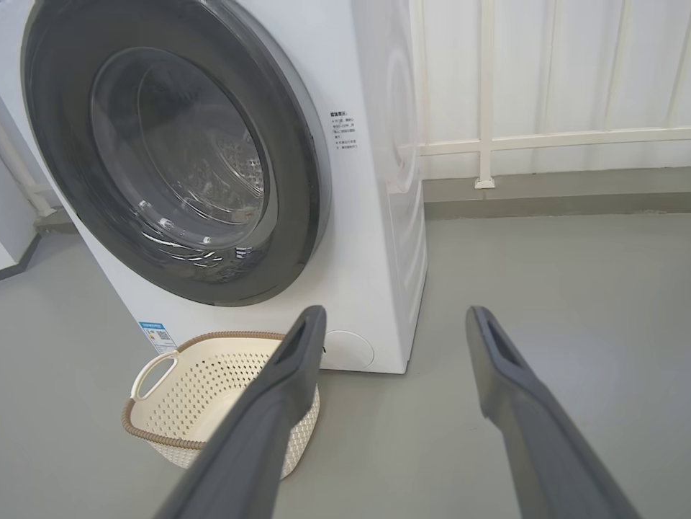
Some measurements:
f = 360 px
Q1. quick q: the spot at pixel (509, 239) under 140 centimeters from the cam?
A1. Yep

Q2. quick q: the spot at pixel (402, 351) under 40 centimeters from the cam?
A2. Nope

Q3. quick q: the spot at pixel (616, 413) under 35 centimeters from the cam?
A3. Nope

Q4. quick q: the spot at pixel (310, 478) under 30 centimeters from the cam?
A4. Nope

